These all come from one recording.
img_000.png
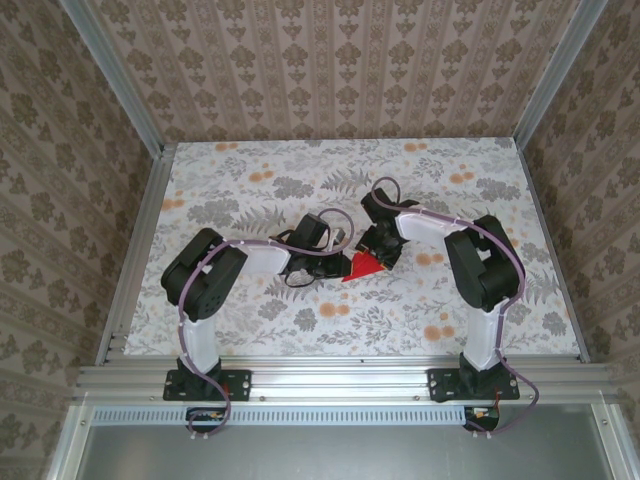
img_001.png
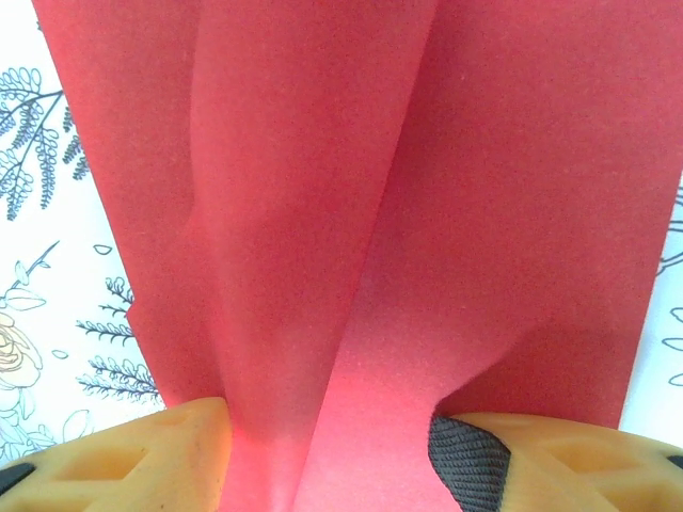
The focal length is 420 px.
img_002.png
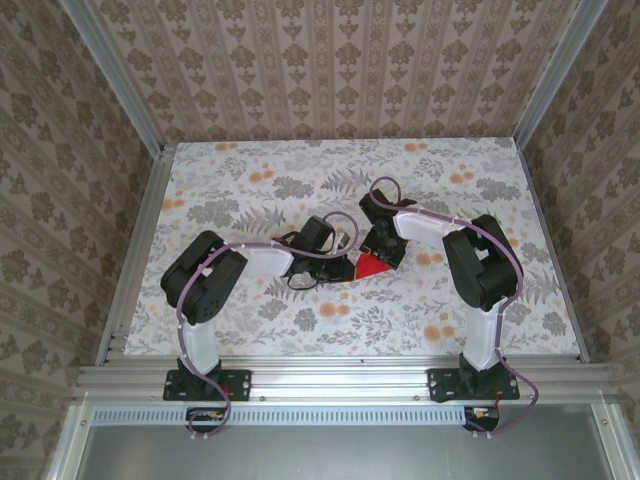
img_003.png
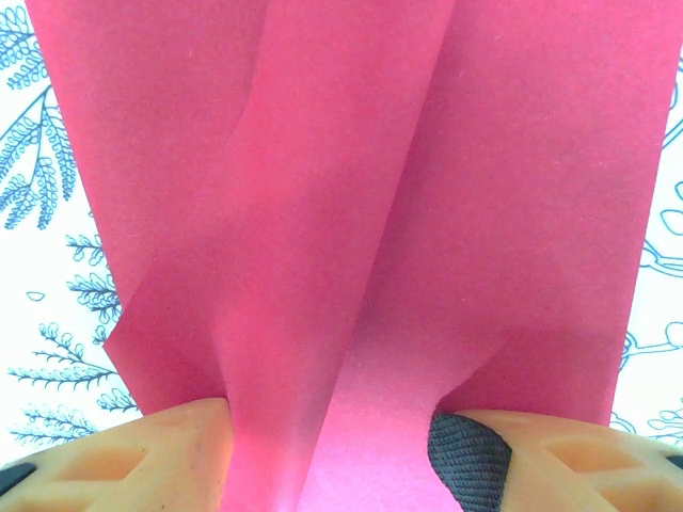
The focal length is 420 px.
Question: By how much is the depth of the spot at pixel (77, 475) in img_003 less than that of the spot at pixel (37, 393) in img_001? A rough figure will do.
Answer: 50 mm

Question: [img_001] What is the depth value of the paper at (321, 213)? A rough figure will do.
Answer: 68 mm

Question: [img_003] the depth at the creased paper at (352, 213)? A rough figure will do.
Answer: 69 mm

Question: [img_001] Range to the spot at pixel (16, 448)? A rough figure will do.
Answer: 127 mm

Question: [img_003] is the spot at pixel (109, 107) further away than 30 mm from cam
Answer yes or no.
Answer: yes

